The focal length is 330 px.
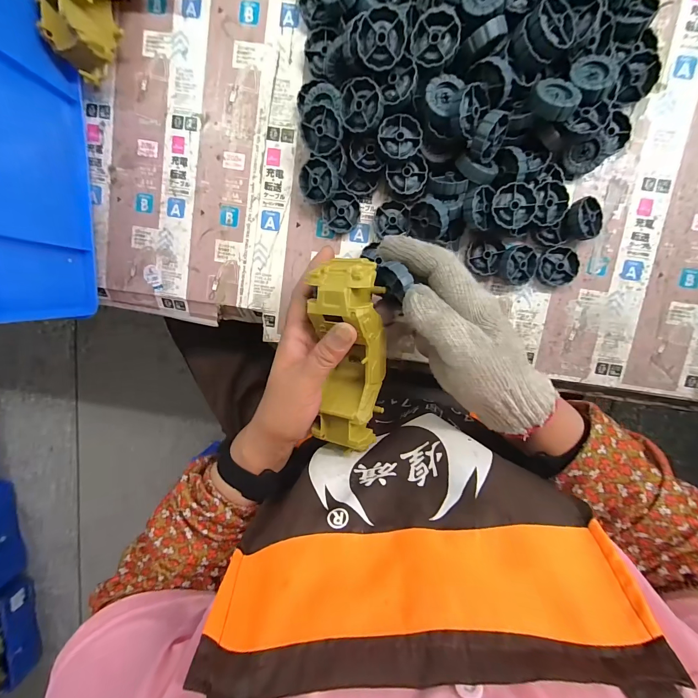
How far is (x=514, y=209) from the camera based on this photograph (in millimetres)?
305

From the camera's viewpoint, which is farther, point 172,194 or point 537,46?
point 172,194

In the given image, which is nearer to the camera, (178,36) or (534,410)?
(534,410)

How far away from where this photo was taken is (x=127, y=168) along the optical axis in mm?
355

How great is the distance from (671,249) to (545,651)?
38.5 cm

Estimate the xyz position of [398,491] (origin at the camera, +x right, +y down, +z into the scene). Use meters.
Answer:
(0.040, 0.116, 0.266)

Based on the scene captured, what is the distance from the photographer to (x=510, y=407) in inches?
9.78

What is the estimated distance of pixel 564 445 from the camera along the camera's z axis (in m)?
0.267

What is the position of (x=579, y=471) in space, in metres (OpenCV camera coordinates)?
(0.182, 0.097, 0.259)

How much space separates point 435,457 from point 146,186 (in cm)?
40.5

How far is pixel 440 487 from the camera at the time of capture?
0.847 feet

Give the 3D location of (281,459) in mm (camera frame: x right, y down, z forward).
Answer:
(-62, 101, 301)

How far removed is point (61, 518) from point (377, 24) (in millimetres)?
1845

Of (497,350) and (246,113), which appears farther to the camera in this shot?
(246,113)

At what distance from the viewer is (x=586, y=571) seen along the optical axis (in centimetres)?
19.3

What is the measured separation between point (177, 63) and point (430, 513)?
0.480 metres

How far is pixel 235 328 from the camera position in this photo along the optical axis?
46.7cm

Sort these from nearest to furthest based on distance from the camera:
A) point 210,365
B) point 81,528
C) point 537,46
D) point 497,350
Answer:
point 497,350 < point 537,46 < point 210,365 < point 81,528

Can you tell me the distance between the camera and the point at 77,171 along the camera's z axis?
341 millimetres

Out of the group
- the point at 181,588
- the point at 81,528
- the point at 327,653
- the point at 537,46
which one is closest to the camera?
the point at 327,653

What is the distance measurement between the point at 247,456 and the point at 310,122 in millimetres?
305

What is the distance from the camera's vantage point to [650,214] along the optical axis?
1.098 feet

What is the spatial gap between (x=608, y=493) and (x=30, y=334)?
1.634 meters
